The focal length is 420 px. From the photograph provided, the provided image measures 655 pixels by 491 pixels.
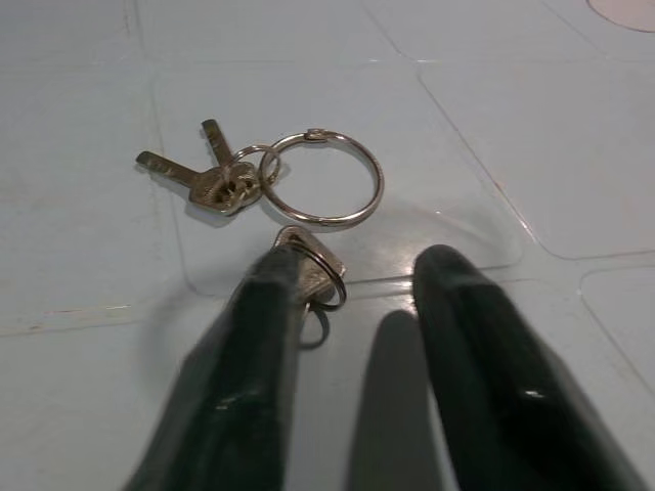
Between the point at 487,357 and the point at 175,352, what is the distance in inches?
2.82

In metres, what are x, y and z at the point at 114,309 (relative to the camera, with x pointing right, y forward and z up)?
(-0.054, 0.105, -0.017)

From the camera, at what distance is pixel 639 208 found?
14.6cm

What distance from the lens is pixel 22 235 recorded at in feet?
0.38

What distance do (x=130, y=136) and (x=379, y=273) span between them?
3.75 inches

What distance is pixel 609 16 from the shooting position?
0.23 m

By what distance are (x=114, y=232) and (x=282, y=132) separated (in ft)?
0.21

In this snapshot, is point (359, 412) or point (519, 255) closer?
point (359, 412)

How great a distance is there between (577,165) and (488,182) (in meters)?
0.04

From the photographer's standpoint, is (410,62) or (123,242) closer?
(123,242)

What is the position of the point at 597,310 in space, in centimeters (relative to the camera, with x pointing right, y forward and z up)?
(7.8, 11.9, -2.0)

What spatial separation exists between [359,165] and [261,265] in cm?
5.9

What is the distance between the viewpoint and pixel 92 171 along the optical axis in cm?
13.0

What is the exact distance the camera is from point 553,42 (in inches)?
8.33

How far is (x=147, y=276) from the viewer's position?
0.11m

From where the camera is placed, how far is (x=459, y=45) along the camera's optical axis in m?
0.20

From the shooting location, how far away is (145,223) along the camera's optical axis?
121mm

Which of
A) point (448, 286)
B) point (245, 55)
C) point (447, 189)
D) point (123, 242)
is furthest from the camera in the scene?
point (245, 55)

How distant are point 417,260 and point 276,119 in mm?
76

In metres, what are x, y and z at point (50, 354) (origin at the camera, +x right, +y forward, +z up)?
(-0.065, 0.097, -0.026)

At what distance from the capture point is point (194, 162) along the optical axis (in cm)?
13.6

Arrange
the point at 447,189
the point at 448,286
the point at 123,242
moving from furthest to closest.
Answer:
the point at 447,189
the point at 123,242
the point at 448,286
